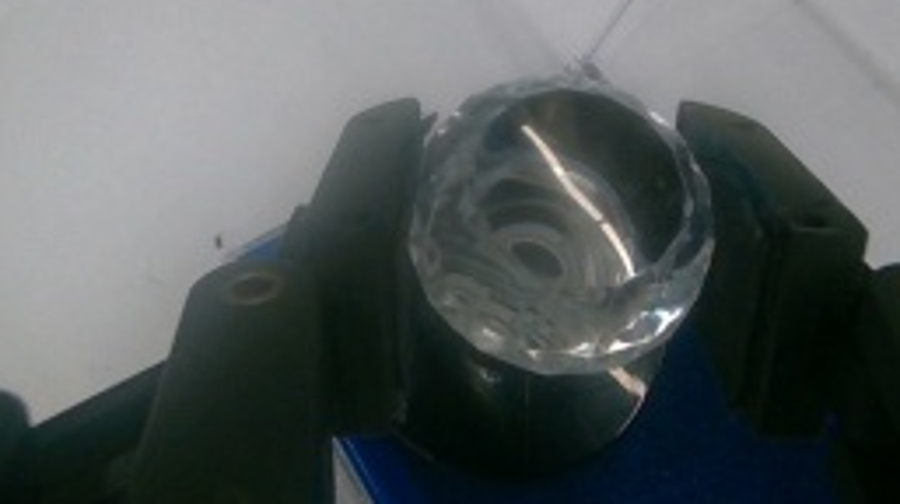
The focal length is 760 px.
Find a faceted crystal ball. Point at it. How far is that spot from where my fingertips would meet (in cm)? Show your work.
Where the fingertips would meet: at (545, 205), depth: about 11.2 cm
Faceted crystal ball: at (562, 225), depth: about 8.9 cm
Forward = object depth - fingertip depth = 8.9 - 11.2 = -2.3 cm
Right of the fingertips: about 0.0 cm
Down from the fingertips: about 0.1 cm
Distance = sqrt(forward^2 + right^2 + down^2) = sqrt((-2.3)^2 + 0.0^2 + 0.1^2) = 2.3 cm
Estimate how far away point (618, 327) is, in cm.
8.4
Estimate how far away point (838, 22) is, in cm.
20.3
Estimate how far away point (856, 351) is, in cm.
7.4
